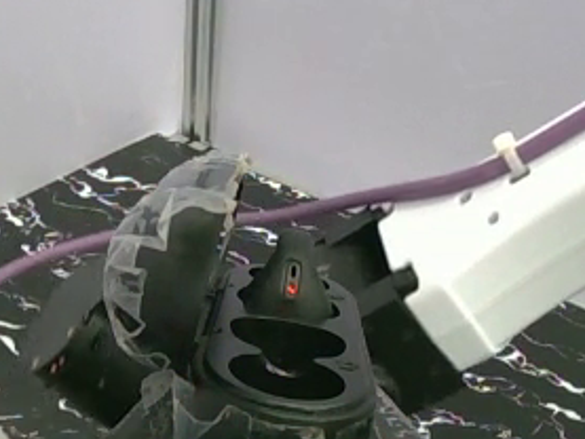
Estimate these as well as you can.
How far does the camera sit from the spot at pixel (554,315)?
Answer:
78.2 centimeters, roughly.
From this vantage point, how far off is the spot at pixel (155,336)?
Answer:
Depth: 9.8 centimeters.
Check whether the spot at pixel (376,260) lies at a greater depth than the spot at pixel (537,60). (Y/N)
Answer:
N
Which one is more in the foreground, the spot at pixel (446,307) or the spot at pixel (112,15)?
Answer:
The spot at pixel (446,307) is in front.
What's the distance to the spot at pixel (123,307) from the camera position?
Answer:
Close to 9.8 centimeters.
